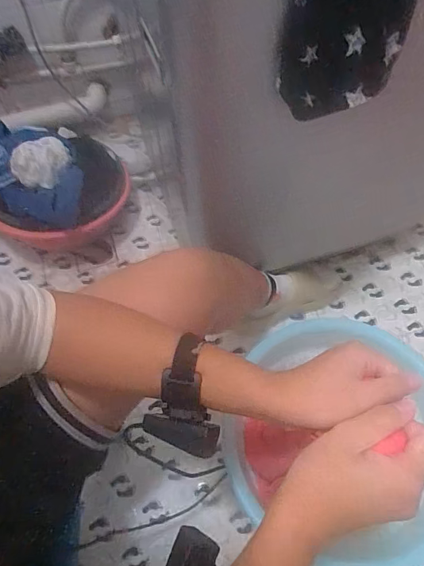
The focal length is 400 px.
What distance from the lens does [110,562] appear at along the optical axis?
2.354 ft

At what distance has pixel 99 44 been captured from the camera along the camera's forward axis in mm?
1049

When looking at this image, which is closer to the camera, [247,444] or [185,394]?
[185,394]

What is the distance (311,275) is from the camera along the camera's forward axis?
88.9 centimetres

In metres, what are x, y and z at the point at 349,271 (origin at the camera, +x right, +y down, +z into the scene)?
(0.330, -0.027, 0.973)

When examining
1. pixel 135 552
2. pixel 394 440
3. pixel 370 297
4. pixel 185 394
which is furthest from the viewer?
pixel 370 297

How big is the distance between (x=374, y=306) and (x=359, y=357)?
626 millimetres

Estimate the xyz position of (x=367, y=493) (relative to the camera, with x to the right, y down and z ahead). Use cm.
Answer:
(11.0, 14.9, 28.7)

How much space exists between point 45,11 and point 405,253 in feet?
3.48

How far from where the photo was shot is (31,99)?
3.729ft

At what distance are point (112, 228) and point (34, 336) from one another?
755mm

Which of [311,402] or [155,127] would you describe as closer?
[311,402]

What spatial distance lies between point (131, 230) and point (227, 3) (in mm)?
551

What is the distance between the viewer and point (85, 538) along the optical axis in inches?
28.74

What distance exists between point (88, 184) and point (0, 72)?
0.47 meters

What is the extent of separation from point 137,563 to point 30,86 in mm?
1162

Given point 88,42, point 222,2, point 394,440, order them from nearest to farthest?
point 394,440 < point 222,2 < point 88,42

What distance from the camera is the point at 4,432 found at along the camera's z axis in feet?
1.53

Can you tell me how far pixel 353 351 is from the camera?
1.164 ft

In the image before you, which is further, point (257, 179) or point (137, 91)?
point (137, 91)

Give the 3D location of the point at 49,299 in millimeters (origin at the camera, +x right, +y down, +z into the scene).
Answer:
(-152, 15, 377)

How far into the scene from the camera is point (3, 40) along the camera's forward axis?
100.6 centimetres

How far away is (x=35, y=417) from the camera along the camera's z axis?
49.2 cm
